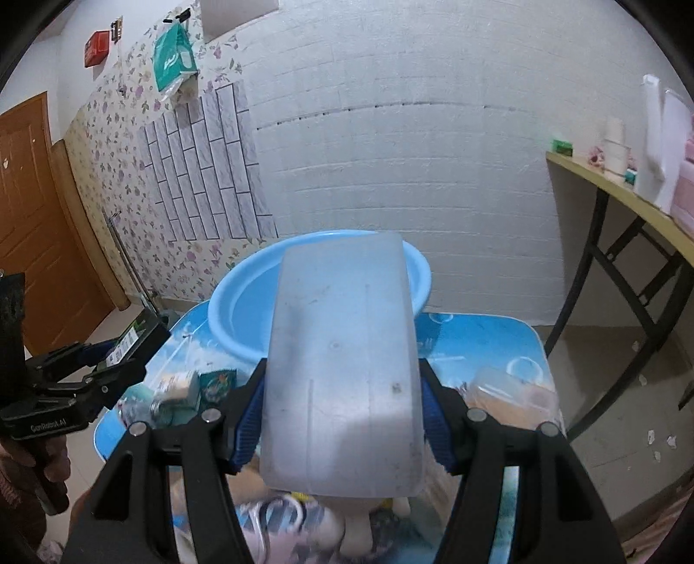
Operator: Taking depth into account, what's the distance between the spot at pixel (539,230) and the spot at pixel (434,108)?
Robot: ~48.8cm.
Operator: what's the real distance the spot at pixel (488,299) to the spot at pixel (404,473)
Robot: ~93.7cm.
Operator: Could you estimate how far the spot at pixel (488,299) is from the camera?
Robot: ~86.5cm.
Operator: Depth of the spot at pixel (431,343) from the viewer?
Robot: ~31.5cm.
